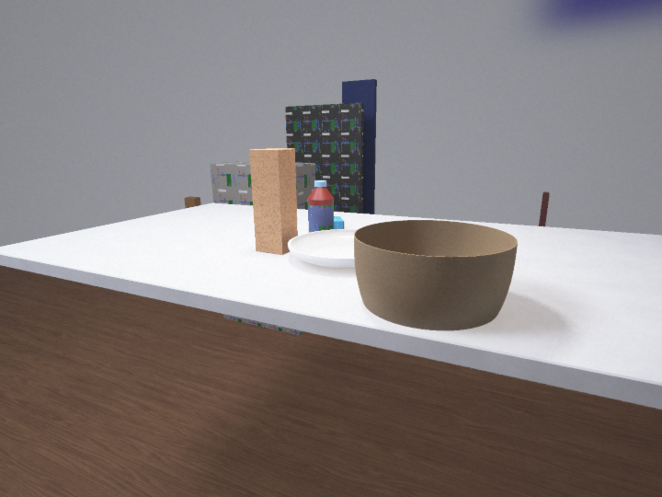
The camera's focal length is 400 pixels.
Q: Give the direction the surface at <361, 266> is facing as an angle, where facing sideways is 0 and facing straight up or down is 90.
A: about 4 degrees
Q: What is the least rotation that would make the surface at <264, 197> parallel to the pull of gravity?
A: about 0 degrees
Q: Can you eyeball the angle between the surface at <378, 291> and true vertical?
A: about 8 degrees
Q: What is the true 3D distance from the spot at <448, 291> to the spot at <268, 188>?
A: about 472 mm
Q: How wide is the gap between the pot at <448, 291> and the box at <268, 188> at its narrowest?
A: about 244 mm
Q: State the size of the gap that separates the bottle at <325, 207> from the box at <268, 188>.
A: about 96 mm
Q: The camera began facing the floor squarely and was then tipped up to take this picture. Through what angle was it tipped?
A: about 75 degrees
